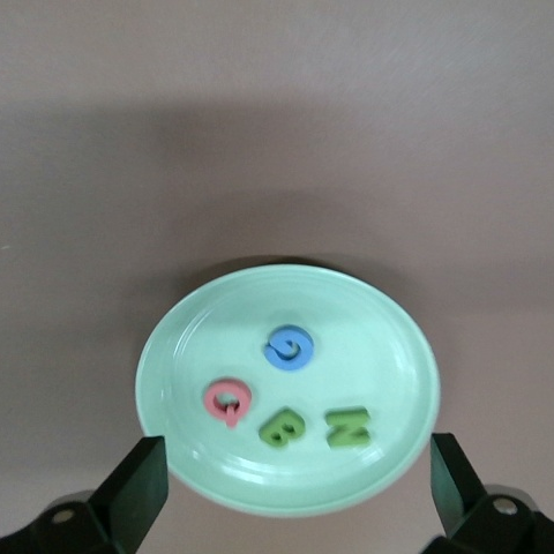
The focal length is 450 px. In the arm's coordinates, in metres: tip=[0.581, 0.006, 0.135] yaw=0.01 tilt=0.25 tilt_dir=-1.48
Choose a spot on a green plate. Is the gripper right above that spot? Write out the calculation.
Green plate: pixel (360, 404)
Where the gripper would land: (304, 296)
Error right in the picture ≈ 0.038 m
Error up in the picture ≈ -0.086 m
Picture right, in the arm's axes = (cos(yaw), sin(yaw)) = (cos(0.01), sin(0.01)) = (1.000, 0.010)
Picture up, in the arm's axes = (-sin(yaw), cos(yaw)) = (-0.010, 1.000)
Move = error right · picture right + error up · picture up = 0.038 · (1.000, 0.010) + (-0.086) · (-0.010, 1.000) = (0.039, -0.086) m
Goal = tip + move = (0.581, 0.006) + (0.039, -0.086) = (0.620, -0.080) m
Distance to move = √(0.039² + (-0.086)²) = 0.094 m
Lined up (within 0.02 m)? 0.094 ≥ 0.02, so no
